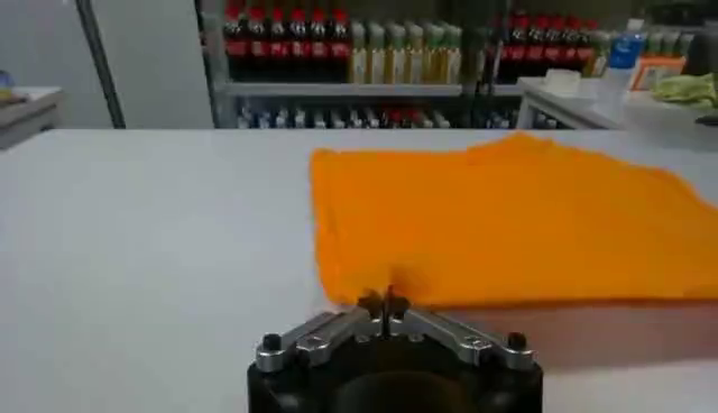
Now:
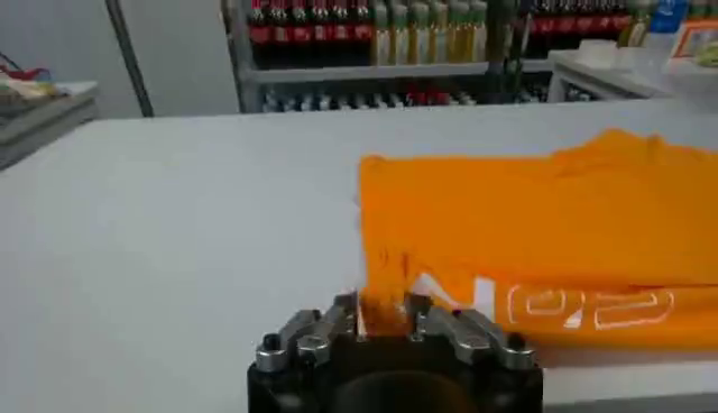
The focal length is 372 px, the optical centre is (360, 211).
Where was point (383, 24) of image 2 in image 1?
[360, 43]
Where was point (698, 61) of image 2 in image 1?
[653, 94]
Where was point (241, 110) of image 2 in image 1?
[215, 122]
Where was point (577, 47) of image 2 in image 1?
[544, 75]
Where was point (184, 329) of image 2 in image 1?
[125, 361]
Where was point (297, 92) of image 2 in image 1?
[273, 106]
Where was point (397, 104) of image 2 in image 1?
[373, 122]
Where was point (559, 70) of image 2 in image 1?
[527, 96]
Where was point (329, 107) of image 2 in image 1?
[304, 122]
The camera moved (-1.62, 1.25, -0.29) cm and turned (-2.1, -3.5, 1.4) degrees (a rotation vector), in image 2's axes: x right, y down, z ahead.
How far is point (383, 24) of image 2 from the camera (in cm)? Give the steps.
In image 1: (360, 43)
Lens distortion: small
Corrected for the turn = (360, 43) rotated by (2.1, 3.5, -1.4) degrees = (379, 26)
Parallax in x = 379 − 383 = -4 px, too small to triangulate
Estimated depth ≈ 132.3 cm
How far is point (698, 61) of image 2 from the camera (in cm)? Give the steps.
In image 1: (653, 94)
Lens distortion: small
Corrected for the turn = (653, 94) rotated by (2.1, 3.5, -1.4) degrees = (693, 64)
Parallax in x = 693 − 698 = -5 px, too small to triangulate
Estimated depth ≈ 105.0 cm
